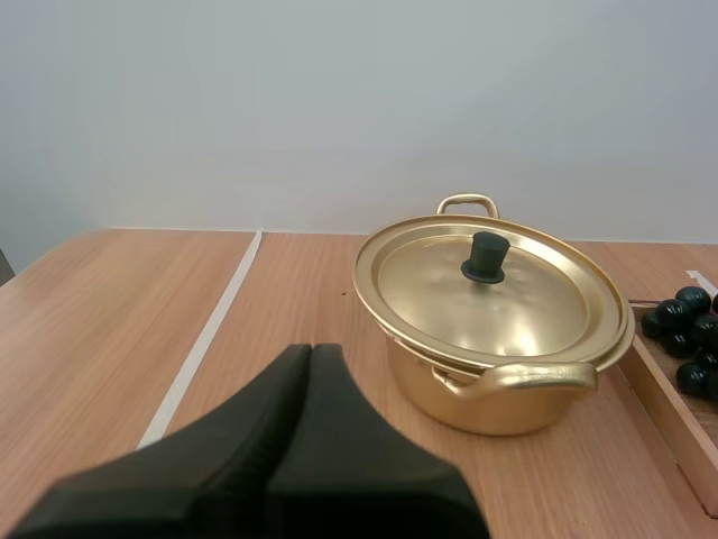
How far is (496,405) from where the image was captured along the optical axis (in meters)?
0.236

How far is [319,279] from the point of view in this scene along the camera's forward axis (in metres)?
0.419

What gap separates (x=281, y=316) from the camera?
36.9 centimetres

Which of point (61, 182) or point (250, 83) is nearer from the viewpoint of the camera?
point (250, 83)

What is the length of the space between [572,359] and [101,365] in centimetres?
31.5

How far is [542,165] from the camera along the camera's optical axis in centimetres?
44.6

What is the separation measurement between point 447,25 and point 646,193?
272mm

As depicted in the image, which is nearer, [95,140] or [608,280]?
[608,280]

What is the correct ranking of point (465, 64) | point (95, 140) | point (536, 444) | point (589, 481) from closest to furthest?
point (589, 481) → point (536, 444) → point (465, 64) → point (95, 140)

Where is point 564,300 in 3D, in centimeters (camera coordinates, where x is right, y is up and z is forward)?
(12.3, -2.0, 26.9)

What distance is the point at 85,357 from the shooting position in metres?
0.324

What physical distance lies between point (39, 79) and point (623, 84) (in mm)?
555

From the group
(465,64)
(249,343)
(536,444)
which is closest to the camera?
(536,444)

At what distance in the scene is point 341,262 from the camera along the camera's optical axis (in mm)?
446

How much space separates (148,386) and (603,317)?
0.298 m

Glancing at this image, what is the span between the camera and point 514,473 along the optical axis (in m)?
0.246

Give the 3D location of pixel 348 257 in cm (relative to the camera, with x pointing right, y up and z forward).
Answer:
(-1.9, 1.1, 45.3)

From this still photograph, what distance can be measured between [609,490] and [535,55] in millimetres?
350

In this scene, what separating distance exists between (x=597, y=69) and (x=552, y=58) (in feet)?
0.141

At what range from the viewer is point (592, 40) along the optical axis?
15.07 inches

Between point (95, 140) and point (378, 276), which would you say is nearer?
point (378, 276)

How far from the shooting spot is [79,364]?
1.042 ft

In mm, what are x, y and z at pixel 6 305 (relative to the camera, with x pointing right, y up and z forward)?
(-318, -33, 381)
